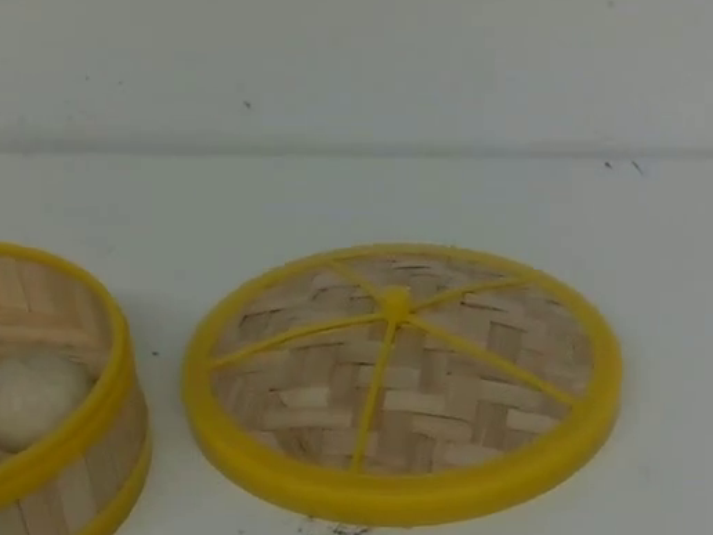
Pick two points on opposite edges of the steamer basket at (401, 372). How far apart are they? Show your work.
Physical size ~ 21.1 cm
Edge pixels: (184, 385), (619, 385)
Apparent size = 619 - 184 = 435 px
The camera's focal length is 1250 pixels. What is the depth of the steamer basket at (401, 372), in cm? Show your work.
Distance from the camera = focal length * physical size / apparent size = 1250 * 21.1 / 435 = 60.6 cm
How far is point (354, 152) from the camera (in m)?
0.858
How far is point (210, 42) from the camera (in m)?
0.834
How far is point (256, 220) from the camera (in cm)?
78.9
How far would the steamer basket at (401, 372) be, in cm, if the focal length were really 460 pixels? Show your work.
Distance from the camera = focal length * physical size / apparent size = 460 * 21.1 / 435 = 22.3 cm
